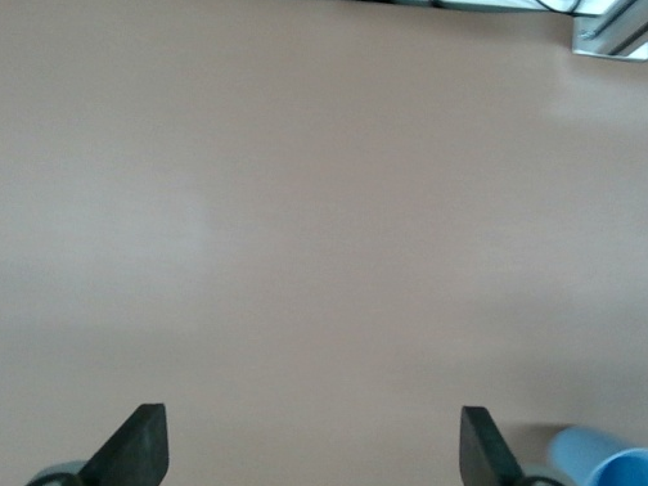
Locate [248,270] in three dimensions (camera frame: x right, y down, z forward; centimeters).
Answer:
(-7.8, 2.9, 52.2)

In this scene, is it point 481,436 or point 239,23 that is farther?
point 239,23

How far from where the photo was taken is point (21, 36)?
21.37 inches

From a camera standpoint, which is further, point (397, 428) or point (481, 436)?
point (397, 428)

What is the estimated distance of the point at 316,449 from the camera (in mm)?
511

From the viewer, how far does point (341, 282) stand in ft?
1.696

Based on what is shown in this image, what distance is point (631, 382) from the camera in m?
0.499

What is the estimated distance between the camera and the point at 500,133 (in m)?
0.515

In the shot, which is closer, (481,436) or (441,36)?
(481,436)

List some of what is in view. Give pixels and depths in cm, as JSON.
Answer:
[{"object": "standing cup", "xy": [616, 472], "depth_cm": 43.5}]

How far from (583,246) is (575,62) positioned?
0.639 ft

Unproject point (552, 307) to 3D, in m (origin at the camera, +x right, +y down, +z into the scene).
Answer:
(0.237, 0.068, 0.506)

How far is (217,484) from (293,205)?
0.299 meters

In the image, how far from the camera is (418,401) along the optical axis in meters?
0.508

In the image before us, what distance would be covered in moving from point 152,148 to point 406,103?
272mm

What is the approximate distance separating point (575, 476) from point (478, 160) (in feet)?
1.030

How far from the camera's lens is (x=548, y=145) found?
20.18 inches

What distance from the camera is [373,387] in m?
0.511
